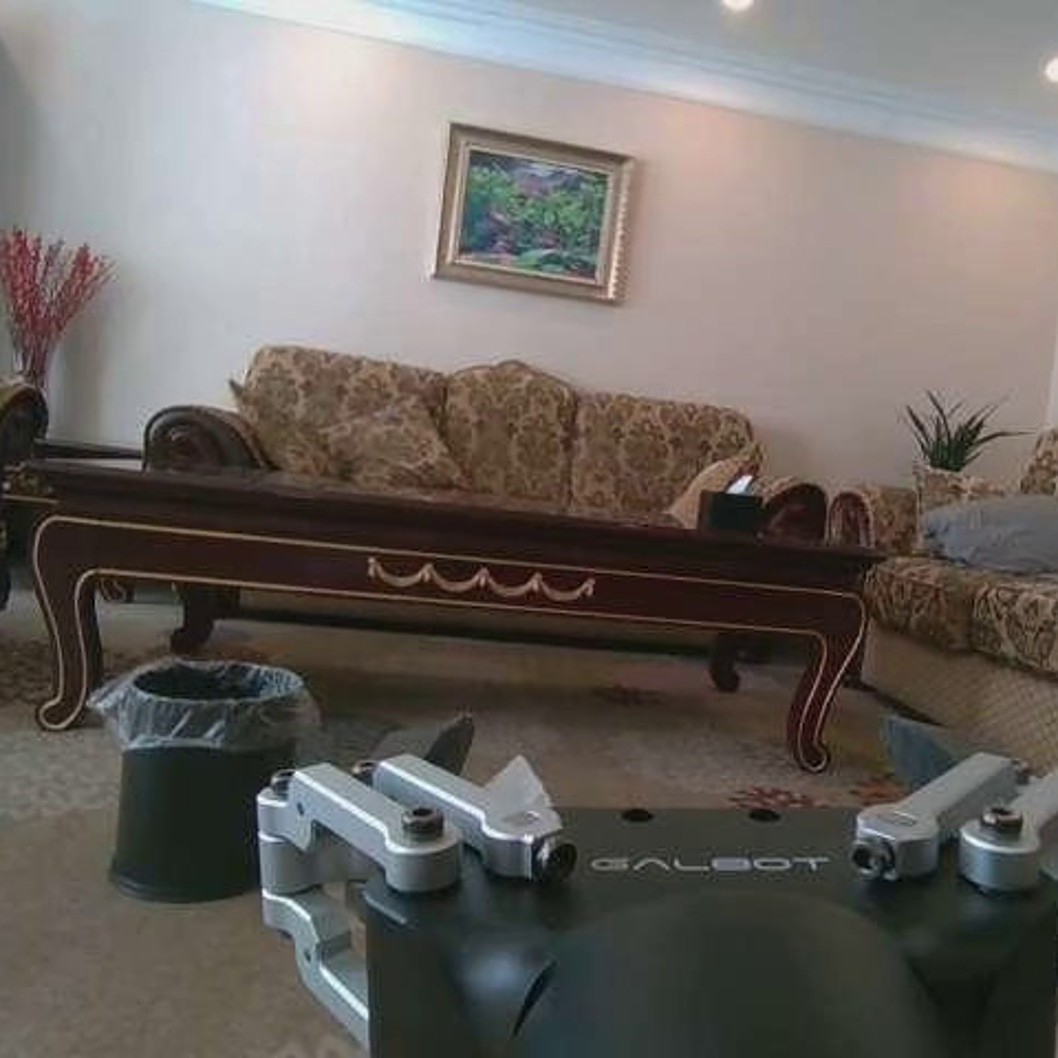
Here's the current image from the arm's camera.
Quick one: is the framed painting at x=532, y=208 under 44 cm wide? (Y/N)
N

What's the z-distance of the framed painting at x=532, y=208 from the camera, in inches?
146.9 in

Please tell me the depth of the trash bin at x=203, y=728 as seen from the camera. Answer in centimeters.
108.4 cm

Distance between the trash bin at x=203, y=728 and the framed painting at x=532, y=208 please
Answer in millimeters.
3124 mm

